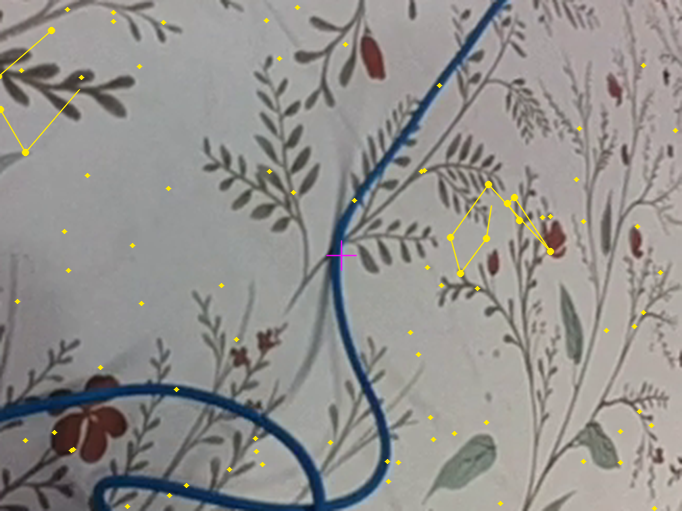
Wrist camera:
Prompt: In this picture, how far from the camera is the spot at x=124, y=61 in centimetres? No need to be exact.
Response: 12

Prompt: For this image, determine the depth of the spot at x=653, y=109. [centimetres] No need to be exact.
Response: 27

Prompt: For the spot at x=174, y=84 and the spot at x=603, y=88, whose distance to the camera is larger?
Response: spot at x=603, y=88

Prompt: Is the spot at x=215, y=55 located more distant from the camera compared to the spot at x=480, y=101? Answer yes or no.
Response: no

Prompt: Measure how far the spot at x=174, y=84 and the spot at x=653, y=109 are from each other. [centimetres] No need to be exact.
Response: 22

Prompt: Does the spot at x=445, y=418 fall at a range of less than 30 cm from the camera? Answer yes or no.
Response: yes

